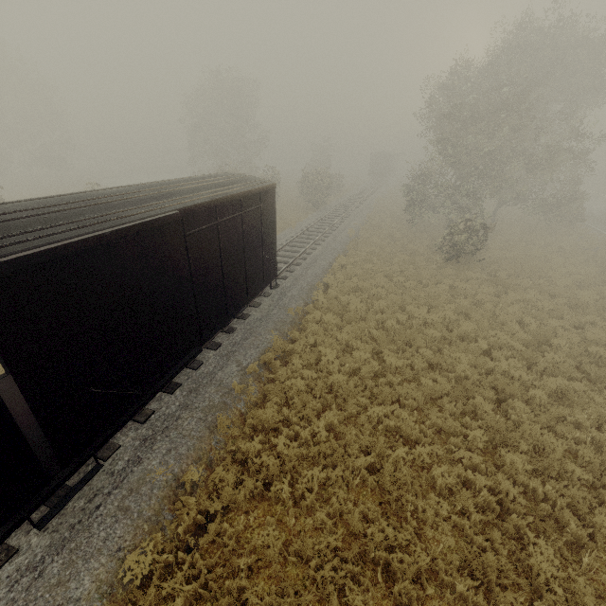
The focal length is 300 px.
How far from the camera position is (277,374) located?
9531mm

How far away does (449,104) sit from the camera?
21.7 metres

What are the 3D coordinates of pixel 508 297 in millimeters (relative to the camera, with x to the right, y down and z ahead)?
(9744, -246, 14336)

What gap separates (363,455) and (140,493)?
15.7 ft

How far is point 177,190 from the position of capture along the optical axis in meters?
7.63

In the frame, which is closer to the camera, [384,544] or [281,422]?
[384,544]

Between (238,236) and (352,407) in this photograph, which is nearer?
(352,407)

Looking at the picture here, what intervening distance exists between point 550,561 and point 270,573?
511 cm

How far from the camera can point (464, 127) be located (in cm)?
2055

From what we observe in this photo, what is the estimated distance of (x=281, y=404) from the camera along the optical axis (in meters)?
8.89

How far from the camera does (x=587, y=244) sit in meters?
22.8

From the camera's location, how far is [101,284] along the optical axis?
5090mm

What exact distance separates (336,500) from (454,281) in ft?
45.0

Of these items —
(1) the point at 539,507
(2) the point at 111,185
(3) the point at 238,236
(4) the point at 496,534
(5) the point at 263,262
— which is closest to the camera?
(4) the point at 496,534

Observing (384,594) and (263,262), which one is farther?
(263,262)

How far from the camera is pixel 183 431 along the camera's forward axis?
7.36 m

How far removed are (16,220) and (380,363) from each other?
32.6ft

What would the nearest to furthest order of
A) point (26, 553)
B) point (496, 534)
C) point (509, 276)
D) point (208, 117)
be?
point (26, 553), point (496, 534), point (509, 276), point (208, 117)

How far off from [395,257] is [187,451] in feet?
54.6

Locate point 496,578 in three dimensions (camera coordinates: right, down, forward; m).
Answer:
(3.47, 4.93, 5.43)

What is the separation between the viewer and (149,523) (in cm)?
569

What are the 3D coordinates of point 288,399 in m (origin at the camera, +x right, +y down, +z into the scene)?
(-0.43, 2.81, 8.85)
